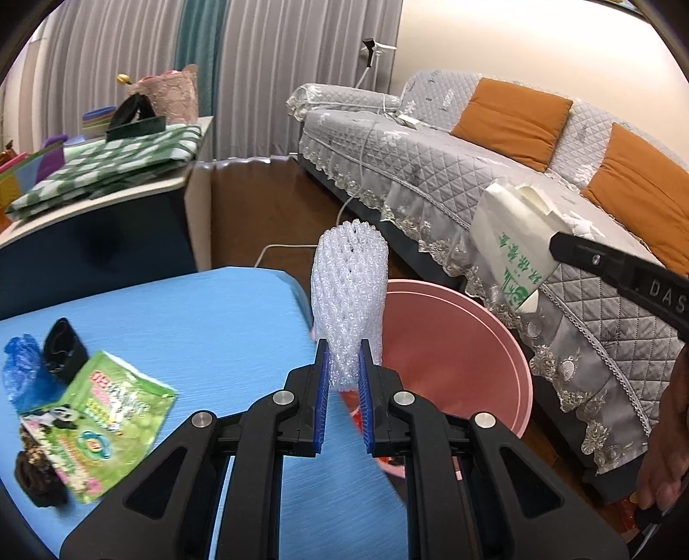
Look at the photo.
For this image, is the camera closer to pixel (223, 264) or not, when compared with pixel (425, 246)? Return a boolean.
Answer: false
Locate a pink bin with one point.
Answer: (517, 358)
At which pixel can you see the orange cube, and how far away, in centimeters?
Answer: I can't see the orange cube here.
